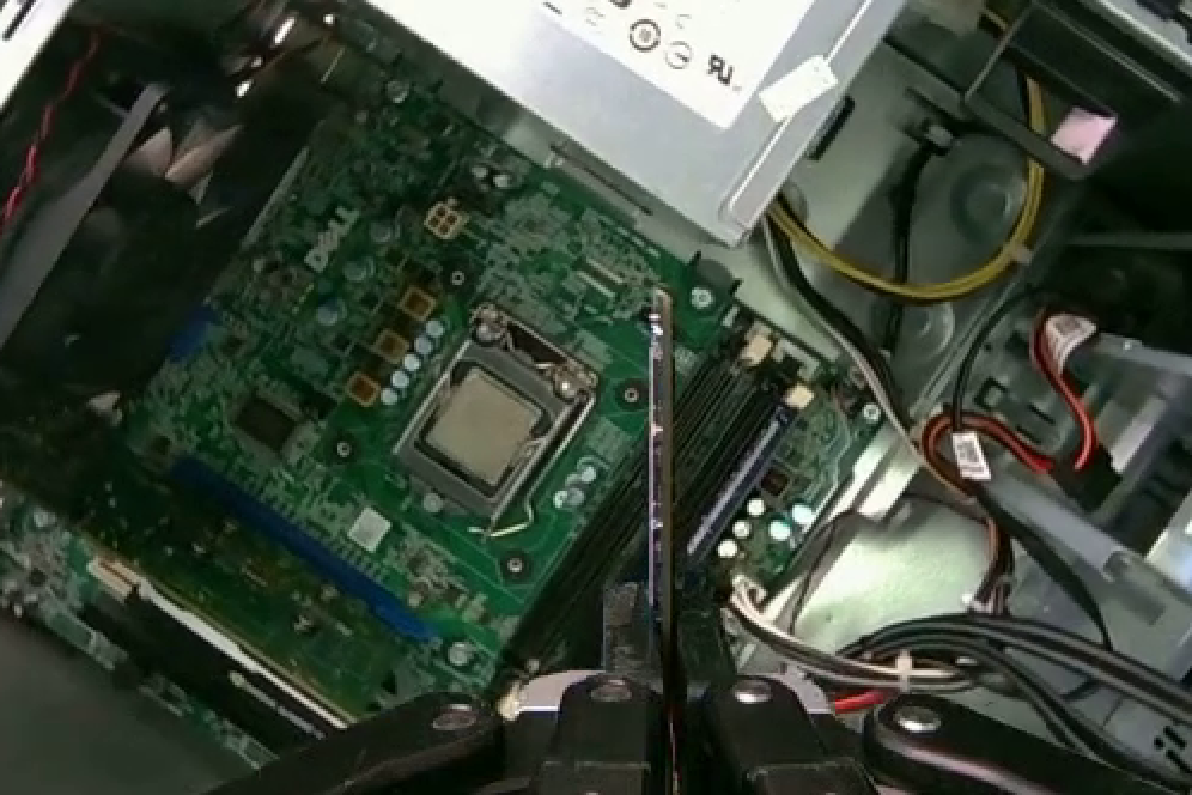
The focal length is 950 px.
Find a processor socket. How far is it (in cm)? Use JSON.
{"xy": [513, 398], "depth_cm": 33.6}
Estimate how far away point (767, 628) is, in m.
0.303
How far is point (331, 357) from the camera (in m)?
0.343
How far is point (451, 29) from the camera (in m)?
0.198
